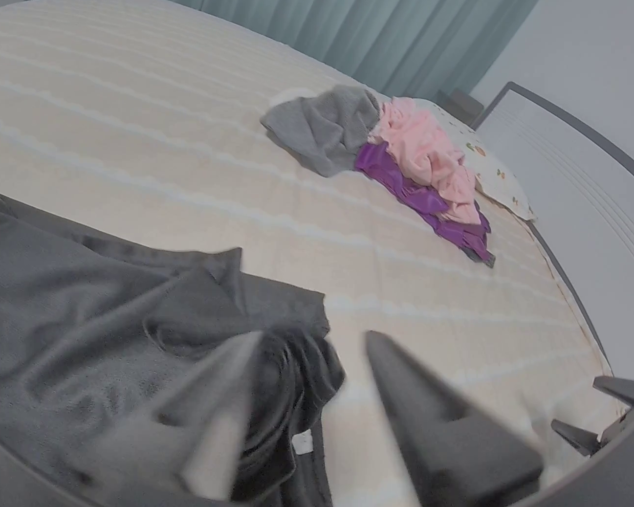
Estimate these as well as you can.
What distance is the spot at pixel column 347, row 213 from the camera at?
30.8 cm
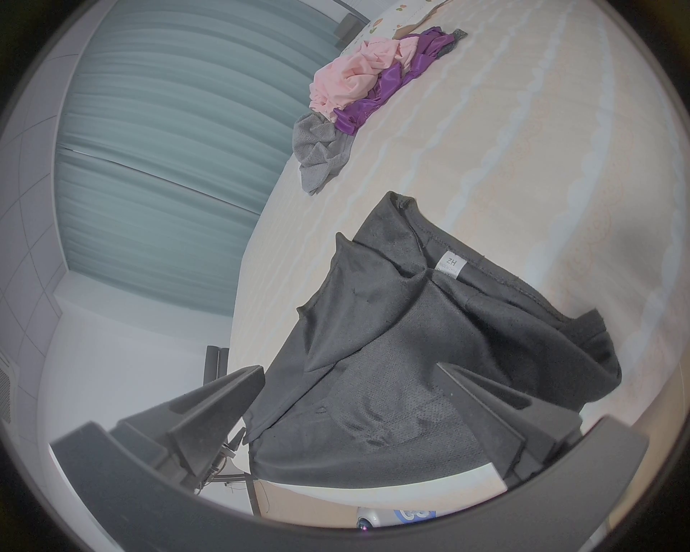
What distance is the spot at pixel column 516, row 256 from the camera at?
9.0 cm
